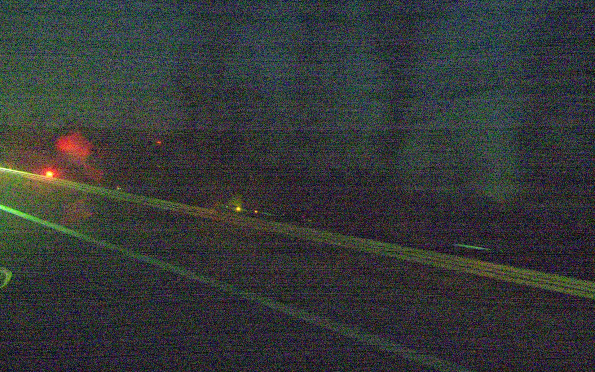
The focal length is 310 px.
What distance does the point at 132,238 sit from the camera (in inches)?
279

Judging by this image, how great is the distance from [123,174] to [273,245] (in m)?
25.7

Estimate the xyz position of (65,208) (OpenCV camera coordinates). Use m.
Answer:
(-7.91, 0.46, 10.39)

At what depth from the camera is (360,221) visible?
45.2 feet

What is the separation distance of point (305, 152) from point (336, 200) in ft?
30.0

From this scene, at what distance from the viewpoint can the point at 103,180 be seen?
99.3ft

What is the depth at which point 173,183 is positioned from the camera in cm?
1924

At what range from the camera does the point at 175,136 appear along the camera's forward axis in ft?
58.7

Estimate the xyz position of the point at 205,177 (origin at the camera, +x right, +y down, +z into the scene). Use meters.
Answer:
(-5.73, -1.02, 18.76)

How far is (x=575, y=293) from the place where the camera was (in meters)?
5.60

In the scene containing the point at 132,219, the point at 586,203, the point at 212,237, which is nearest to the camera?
the point at 212,237

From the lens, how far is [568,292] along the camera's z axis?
5.66 meters

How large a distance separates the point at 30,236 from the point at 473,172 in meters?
41.6

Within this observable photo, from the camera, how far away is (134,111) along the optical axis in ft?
136

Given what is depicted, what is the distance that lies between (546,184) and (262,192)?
1434 centimetres

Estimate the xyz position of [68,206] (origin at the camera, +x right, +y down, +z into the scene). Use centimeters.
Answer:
(-828, 41, 1101)

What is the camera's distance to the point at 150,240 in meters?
7.24

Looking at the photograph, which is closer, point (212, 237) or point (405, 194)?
point (212, 237)

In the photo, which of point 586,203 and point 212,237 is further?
point 586,203

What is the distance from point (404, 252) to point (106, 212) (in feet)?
33.8

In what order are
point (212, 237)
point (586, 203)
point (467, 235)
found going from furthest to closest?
point (467, 235) → point (586, 203) → point (212, 237)

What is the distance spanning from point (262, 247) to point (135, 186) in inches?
824

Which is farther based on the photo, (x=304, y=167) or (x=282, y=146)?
(x=304, y=167)
